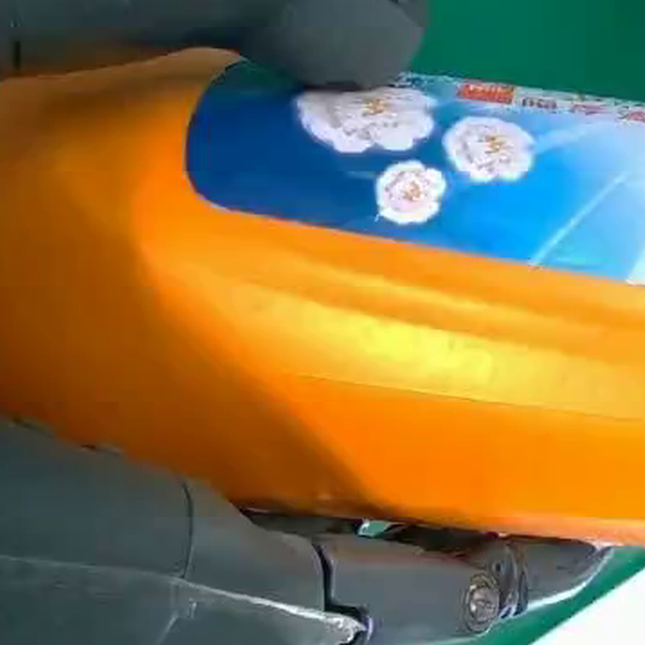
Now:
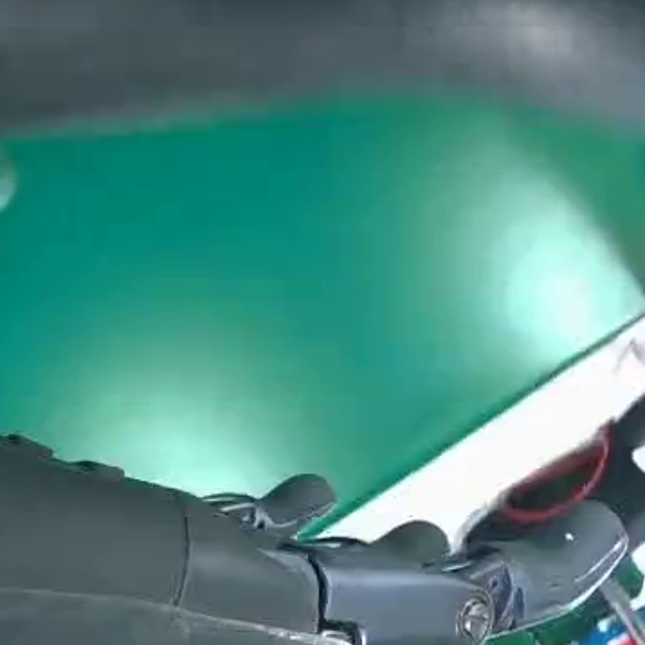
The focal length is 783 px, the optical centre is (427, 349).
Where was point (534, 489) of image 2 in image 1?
out of view
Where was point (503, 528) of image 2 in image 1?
out of view
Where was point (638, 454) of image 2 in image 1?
out of view
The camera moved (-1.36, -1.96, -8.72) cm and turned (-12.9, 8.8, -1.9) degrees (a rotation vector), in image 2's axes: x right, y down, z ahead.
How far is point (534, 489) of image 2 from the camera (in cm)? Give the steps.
Same point in image 1: out of view, so can't triangulate
Depth ≈ 94.1 cm
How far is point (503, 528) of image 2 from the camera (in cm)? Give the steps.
Same point in image 1: out of view, so can't triangulate
Depth ≈ 94.5 cm
